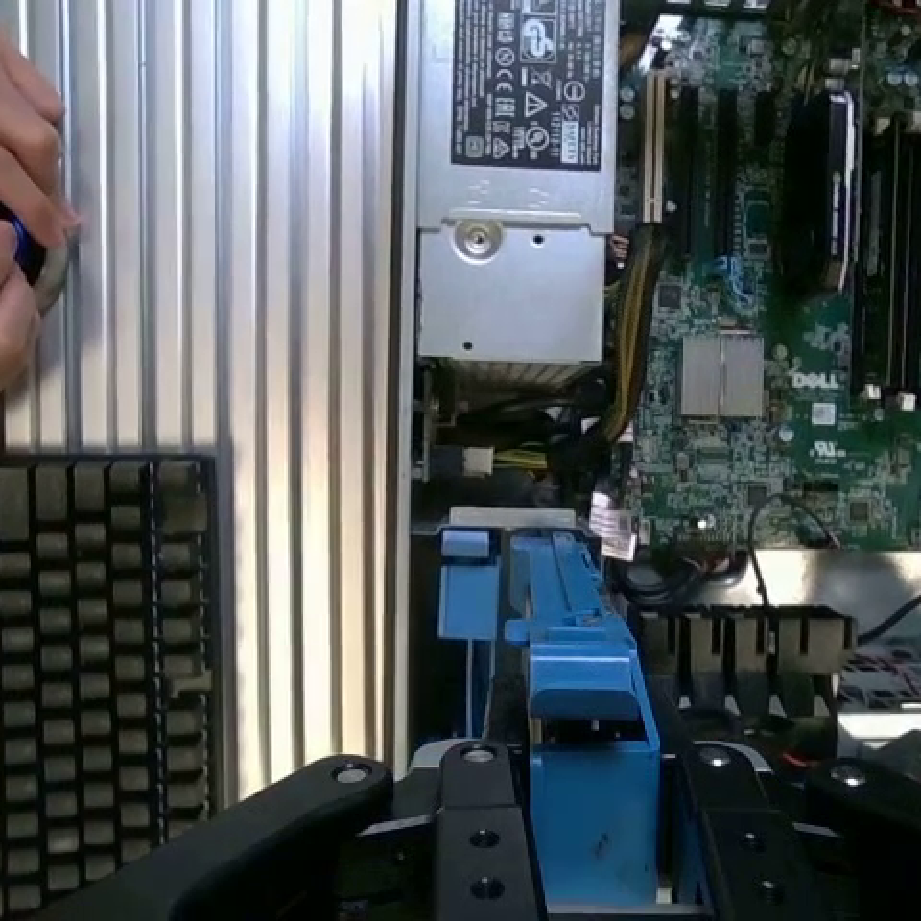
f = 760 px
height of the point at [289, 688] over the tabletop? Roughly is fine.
0 millimeters
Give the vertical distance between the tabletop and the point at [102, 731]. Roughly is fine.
37 millimeters
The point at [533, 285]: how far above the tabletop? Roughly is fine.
173 millimeters
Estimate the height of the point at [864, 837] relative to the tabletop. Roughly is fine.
340 millimeters
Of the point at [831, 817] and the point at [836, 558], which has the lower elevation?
The point at [836, 558]
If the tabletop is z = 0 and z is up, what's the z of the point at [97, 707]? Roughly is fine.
36 millimeters
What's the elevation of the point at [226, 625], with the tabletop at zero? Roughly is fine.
0 millimeters
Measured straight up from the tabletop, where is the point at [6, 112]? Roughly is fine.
58 millimeters
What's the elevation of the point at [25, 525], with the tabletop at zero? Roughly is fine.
36 millimeters
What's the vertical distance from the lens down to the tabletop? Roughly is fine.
429 millimeters
